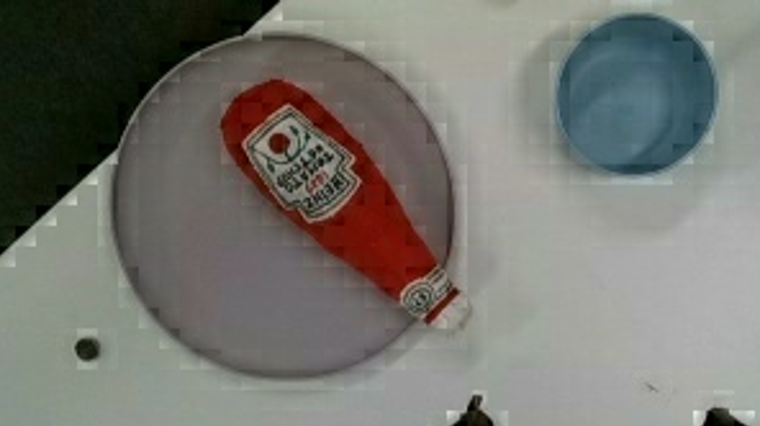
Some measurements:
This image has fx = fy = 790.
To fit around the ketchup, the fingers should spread 64 mm.
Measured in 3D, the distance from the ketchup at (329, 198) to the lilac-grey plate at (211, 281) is 113 mm.
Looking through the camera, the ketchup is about 537 mm away.
